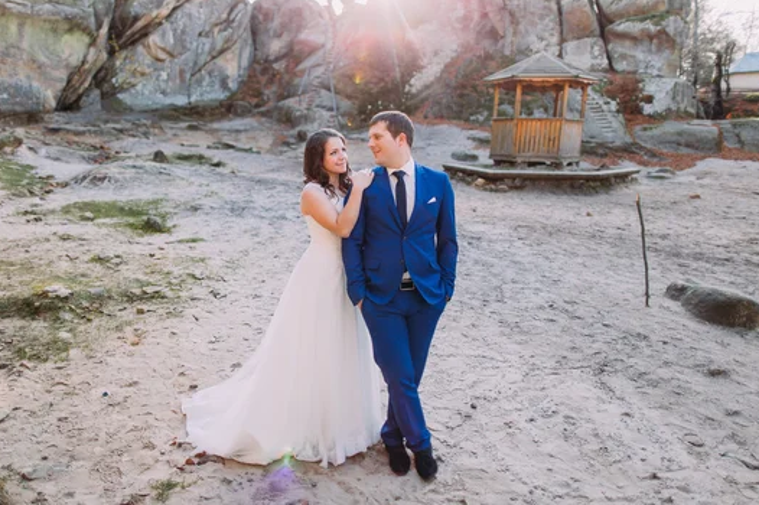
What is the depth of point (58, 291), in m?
5.344
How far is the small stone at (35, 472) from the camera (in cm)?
290.7
